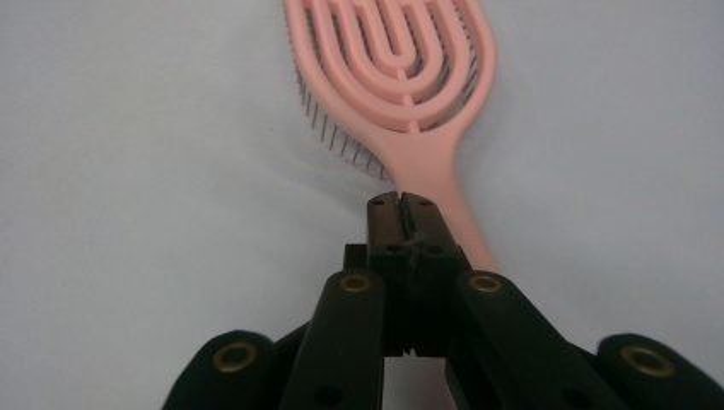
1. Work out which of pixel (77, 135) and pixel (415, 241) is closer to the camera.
pixel (415, 241)
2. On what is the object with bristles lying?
On a plain, pale surface.
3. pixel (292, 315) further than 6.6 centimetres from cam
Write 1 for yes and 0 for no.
1
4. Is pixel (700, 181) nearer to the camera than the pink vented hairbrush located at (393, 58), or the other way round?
The pink vented hairbrush located at (393, 58), I think.
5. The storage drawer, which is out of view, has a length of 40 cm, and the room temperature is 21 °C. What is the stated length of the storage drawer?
40 cm.
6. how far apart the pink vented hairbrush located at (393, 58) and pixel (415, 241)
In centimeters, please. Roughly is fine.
That's roughly 7 centimetres.
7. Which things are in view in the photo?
A hairbrush and the jaws of a gripper are in view.
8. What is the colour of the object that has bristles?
The object with bristles is pink.
